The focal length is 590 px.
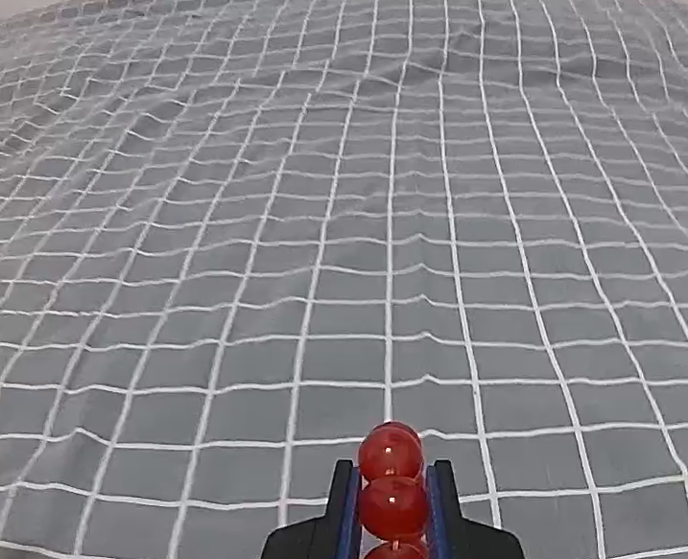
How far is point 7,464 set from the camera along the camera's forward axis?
0.281 meters

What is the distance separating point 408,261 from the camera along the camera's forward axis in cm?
41.3

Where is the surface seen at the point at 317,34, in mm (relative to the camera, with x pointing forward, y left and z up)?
(774, 42, 341)

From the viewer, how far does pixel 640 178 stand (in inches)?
19.63

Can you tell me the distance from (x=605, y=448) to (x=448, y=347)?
10.9cm

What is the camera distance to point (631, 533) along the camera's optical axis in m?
0.230

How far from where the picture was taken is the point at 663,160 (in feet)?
1.730

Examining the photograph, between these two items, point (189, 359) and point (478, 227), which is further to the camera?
point (478, 227)

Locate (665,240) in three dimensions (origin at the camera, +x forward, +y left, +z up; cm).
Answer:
(42.0, -25.3, 3.6)

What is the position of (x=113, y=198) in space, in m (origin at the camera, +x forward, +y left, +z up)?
(0.520, 0.215, 0.078)

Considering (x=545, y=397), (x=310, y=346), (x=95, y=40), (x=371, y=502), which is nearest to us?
(x=371, y=502)

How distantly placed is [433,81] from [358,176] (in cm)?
24.5

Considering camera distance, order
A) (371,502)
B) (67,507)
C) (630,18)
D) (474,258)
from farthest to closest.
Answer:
(630,18) → (474,258) → (67,507) → (371,502)

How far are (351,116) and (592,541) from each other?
0.499 m

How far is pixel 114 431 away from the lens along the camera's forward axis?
0.979ft

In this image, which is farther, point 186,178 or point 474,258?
point 186,178

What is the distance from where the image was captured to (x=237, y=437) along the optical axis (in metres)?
0.293

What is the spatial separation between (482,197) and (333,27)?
1.425ft

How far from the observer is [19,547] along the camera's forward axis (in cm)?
23.9

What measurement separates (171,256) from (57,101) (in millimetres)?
478

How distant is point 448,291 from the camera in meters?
0.384

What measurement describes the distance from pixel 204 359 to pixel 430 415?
137mm

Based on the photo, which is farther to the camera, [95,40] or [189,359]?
[95,40]
